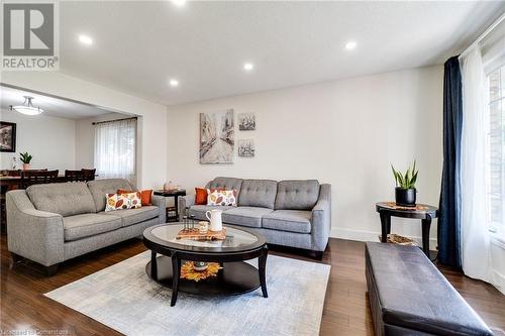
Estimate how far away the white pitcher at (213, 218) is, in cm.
221.1
